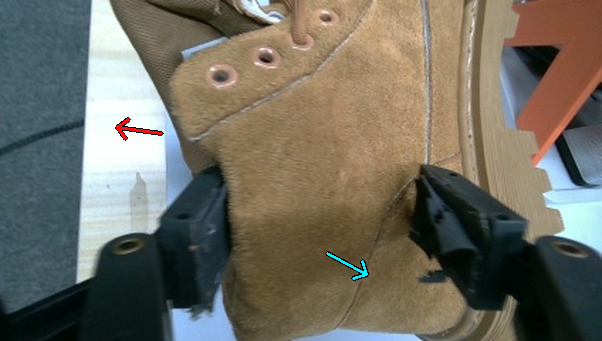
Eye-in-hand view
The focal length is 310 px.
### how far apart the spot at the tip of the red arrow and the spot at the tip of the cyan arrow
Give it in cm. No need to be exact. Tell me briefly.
About 18 cm apart.

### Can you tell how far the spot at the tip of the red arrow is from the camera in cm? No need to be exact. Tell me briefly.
19 cm or so.

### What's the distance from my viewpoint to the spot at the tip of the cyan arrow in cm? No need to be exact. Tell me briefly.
10 cm.

